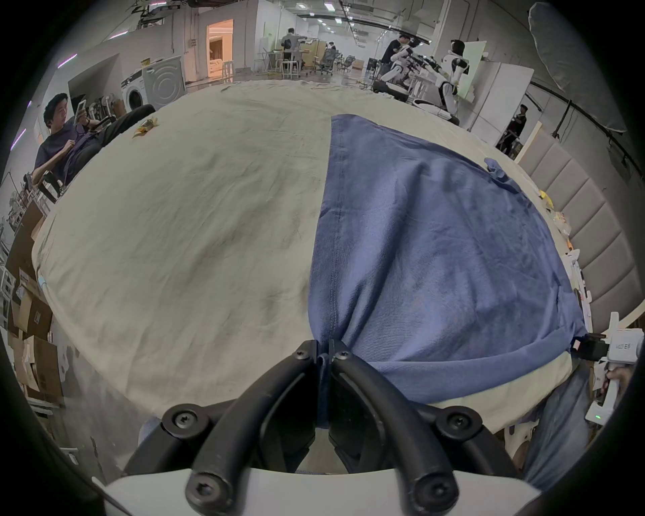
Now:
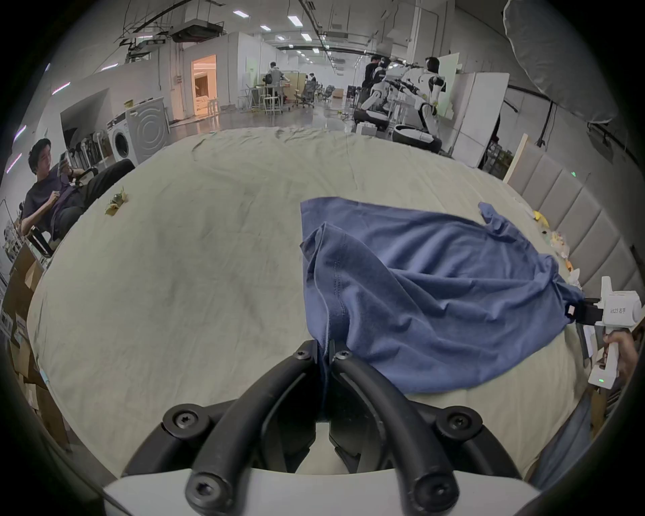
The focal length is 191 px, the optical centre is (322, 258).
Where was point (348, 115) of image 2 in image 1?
[367, 85]
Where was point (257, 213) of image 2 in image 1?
[291, 124]
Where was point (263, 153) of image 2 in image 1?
[291, 94]
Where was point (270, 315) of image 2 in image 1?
[305, 174]
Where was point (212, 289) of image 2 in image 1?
[252, 159]
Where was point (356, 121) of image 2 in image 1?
[375, 91]
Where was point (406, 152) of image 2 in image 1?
[422, 113]
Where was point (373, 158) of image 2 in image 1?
[391, 110]
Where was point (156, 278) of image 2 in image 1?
[195, 158]
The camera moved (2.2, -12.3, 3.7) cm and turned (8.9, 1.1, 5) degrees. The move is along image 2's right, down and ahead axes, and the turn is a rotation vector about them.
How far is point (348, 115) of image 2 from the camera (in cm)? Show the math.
In image 1: (367, 85)
Lens distortion: too large to triangulate
Depth ≈ 382.4 cm
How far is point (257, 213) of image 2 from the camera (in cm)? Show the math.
In image 1: (291, 124)
Lens distortion: too large to triangulate
Depth ≈ 29.5 cm
